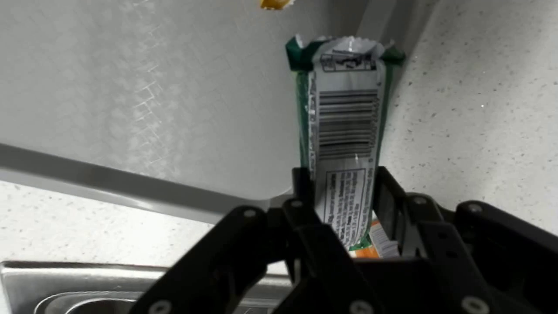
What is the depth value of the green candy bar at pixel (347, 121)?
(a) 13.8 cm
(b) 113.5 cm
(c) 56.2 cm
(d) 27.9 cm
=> (a) 13.8 cm
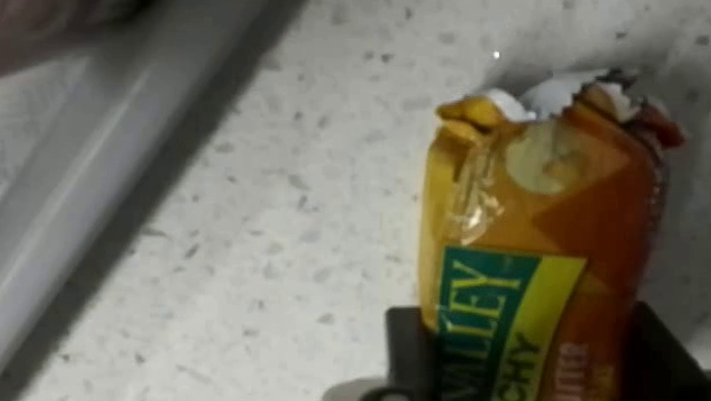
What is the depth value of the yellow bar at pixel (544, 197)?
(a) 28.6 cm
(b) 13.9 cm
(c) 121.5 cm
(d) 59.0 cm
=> (b) 13.9 cm
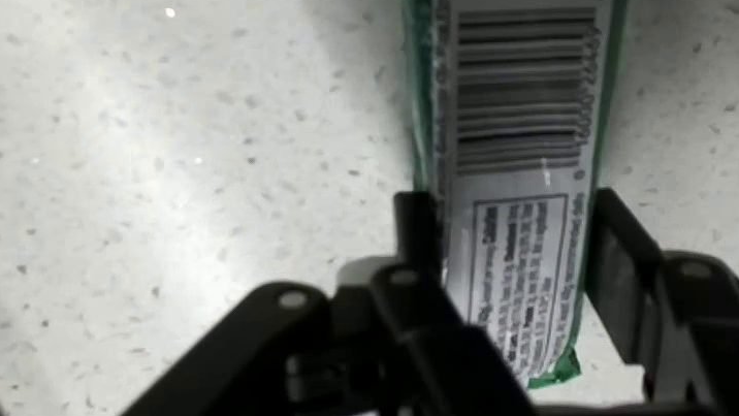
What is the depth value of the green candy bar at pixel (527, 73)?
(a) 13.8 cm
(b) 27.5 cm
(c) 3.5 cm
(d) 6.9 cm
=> (a) 13.8 cm
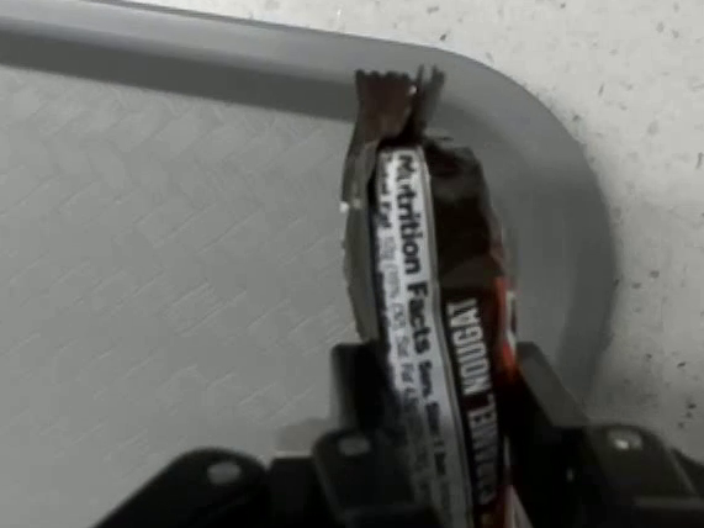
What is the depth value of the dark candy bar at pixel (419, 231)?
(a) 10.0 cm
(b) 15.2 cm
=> (b) 15.2 cm
